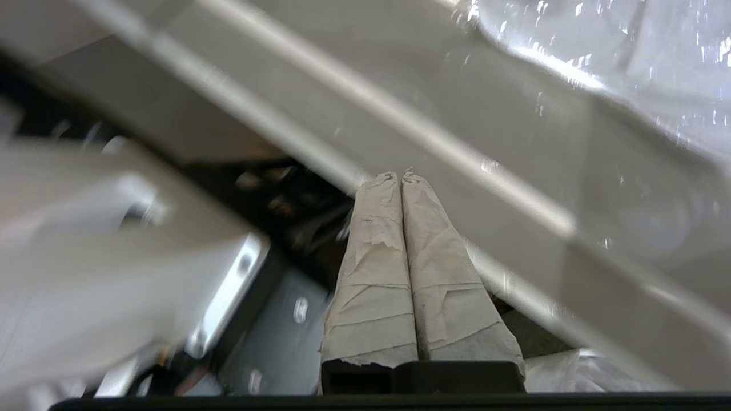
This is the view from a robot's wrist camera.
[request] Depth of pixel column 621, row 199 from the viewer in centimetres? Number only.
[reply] 26.6
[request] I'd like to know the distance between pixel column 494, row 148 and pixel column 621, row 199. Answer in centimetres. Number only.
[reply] 10.1
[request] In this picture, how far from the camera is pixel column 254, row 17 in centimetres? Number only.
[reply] 26.8
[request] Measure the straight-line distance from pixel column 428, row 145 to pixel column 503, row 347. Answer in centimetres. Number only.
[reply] 19.7
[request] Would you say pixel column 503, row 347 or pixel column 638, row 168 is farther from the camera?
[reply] pixel column 638, row 168
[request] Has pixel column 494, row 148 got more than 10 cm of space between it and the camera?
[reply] Yes
